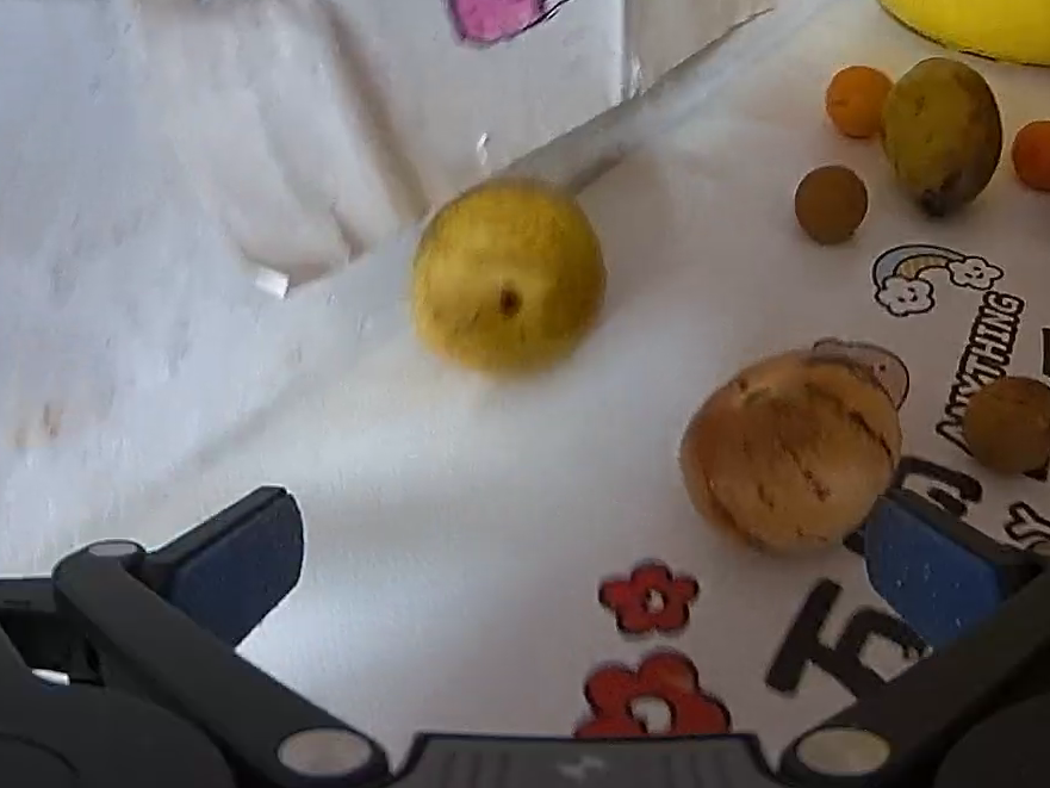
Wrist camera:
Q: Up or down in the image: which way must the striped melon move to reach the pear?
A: Up
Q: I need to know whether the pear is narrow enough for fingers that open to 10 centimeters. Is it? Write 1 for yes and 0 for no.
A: 1
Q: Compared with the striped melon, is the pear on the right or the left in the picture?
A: Left
